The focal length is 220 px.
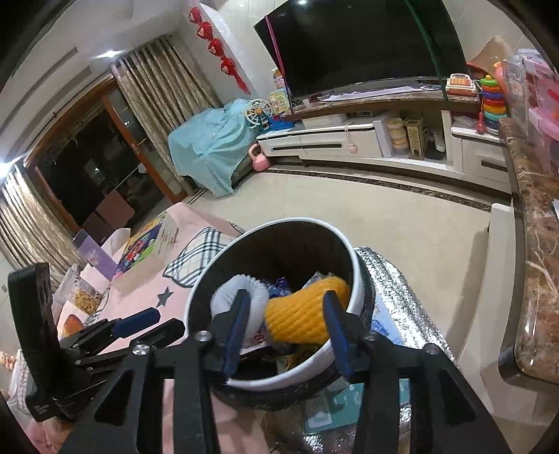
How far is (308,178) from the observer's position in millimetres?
1457

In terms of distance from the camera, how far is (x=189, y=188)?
8.183 ft

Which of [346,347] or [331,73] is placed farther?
[331,73]

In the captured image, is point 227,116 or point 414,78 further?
point 227,116

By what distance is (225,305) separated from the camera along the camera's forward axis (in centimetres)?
20.7

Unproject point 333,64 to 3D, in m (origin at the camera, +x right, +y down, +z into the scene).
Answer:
(0.285, -1.020, 0.915)

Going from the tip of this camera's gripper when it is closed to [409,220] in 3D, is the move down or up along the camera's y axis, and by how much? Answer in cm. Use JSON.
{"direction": "up", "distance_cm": 11.8}

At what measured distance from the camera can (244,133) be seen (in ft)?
5.62

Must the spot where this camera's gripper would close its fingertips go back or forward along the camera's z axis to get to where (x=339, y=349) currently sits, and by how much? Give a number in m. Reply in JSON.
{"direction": "back", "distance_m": 0.047}

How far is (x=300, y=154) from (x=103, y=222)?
3681 millimetres

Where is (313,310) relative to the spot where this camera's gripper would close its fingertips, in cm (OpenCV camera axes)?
(2.2, 2.1, 3.7)

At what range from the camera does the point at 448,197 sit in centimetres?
77.2

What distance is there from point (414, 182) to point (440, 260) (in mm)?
494

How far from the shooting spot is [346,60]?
84.6 cm

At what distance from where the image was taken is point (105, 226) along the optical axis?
9.521 feet

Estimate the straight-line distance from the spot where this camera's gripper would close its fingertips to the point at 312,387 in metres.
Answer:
0.09

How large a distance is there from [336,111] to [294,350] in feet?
3.99

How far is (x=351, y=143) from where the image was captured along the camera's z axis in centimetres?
109.8

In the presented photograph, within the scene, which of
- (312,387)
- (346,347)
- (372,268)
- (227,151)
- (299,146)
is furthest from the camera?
(227,151)

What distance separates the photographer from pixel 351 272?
0.18m

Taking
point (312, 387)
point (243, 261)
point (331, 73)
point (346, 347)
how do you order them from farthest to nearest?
point (331, 73)
point (243, 261)
point (312, 387)
point (346, 347)

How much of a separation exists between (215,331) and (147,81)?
2.97 metres

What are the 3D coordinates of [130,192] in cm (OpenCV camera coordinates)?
(-278.2, -85.2, 310.4)

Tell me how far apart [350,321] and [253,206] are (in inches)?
58.53

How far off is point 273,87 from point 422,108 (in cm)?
141.1

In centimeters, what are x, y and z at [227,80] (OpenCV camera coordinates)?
(-63.2, -178.2, 186.2)

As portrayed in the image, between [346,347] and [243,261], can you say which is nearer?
[346,347]
